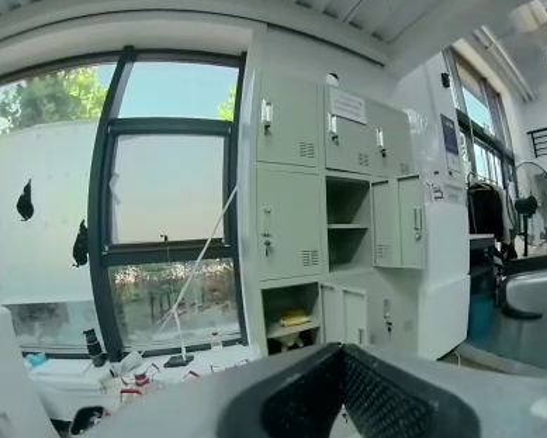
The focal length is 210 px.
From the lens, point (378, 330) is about 86 cm away.
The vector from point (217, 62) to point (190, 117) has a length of 54 cm.
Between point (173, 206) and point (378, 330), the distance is 143 cm.
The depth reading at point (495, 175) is 247 cm.
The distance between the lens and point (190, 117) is 148 cm.
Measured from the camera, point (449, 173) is 165 cm away.
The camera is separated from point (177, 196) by 144 cm.
